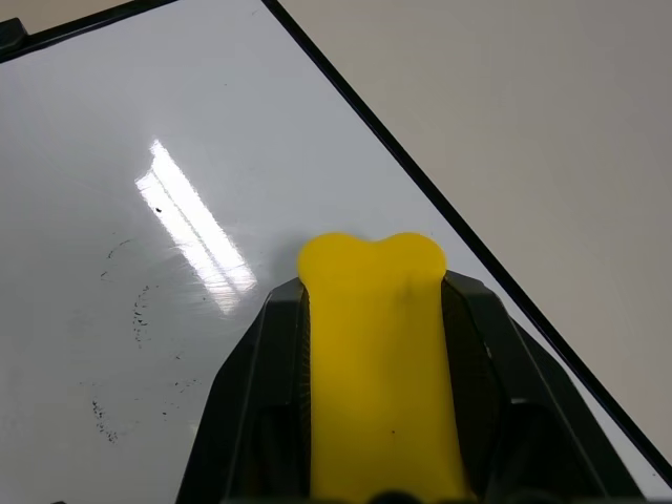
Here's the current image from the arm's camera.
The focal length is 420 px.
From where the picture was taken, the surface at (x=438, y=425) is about 7.5cm away.
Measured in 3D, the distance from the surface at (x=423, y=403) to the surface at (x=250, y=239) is 6.5cm.
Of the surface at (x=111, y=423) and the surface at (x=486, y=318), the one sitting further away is the surface at (x=111, y=423).
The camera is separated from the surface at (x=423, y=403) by 7.7cm.
